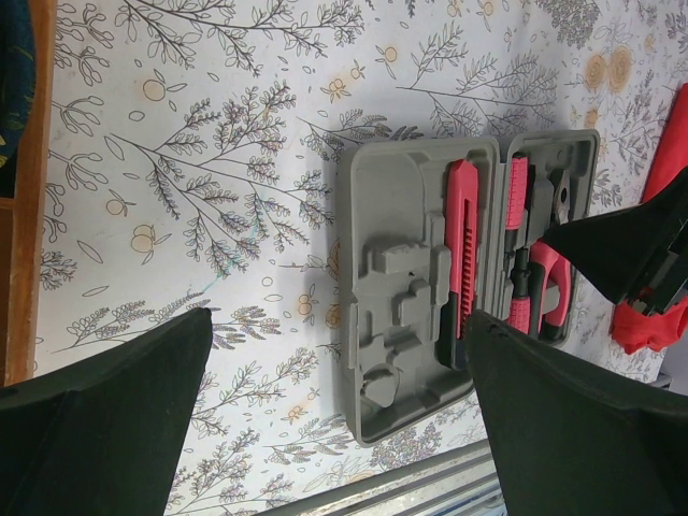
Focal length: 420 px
Query: Dragging the dark patterned cloth located at (17, 67) to the left in the image: away from the centre or toward the centre?
Result: away from the centre
Query: If you counted objects on each side of the photo's vertical midline, which side's count, left or right, would include the dark patterned cloth located at (17, 67)?
Result: left
